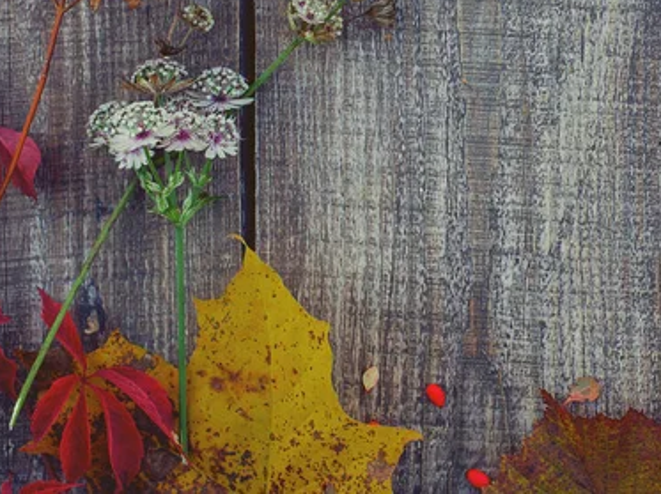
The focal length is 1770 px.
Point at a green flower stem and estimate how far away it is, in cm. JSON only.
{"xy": [71, 300], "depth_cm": 69.0}
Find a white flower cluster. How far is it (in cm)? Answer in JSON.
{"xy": [172, 117], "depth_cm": 68.3}
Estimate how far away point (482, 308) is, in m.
0.719
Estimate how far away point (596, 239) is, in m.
0.720
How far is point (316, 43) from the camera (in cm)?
72.1
